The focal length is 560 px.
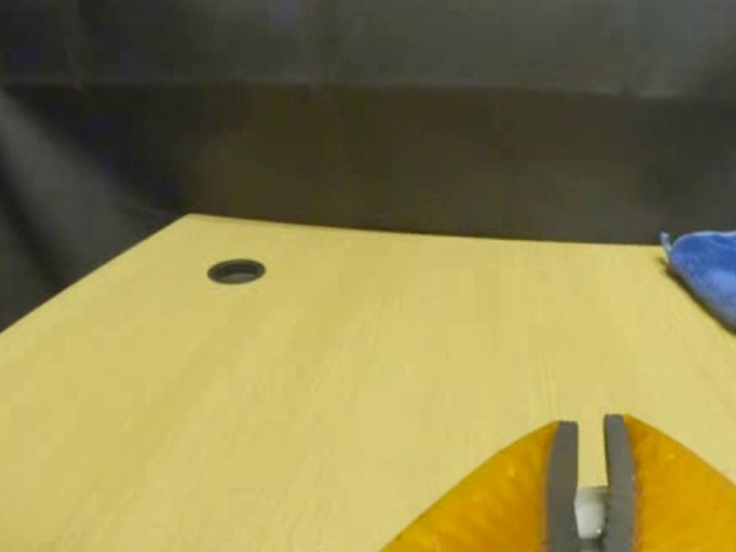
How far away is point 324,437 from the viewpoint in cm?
32.2

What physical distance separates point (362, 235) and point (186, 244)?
217 millimetres

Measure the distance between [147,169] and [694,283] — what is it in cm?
67.8

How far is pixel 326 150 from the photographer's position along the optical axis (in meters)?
0.619

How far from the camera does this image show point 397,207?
0.636m

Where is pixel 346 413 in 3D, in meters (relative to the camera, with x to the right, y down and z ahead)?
(-0.019, 0.099, 0.344)

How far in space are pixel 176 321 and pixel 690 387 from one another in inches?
16.34

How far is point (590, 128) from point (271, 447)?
48.1cm

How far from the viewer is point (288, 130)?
61.6cm

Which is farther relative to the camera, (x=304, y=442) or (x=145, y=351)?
(x=145, y=351)

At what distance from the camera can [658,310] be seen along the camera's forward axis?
17.40 inches

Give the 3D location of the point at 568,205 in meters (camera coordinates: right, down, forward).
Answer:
(0.228, -0.091, 0.586)

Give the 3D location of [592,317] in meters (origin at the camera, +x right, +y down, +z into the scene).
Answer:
(0.191, 0.045, 0.443)

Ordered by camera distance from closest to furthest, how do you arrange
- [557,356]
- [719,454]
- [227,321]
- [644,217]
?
[719,454], [557,356], [227,321], [644,217]

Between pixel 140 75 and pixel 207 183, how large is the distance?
0.179m

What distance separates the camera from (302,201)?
66.3 cm

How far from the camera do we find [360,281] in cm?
53.4

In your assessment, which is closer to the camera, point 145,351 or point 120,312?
point 145,351

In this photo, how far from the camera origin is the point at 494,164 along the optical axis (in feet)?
1.911

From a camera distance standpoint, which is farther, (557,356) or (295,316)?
(295,316)

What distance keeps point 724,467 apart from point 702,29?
20.36 inches

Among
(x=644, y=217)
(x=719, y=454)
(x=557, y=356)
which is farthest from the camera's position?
(x=644, y=217)

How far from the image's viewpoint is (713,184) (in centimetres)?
53.3
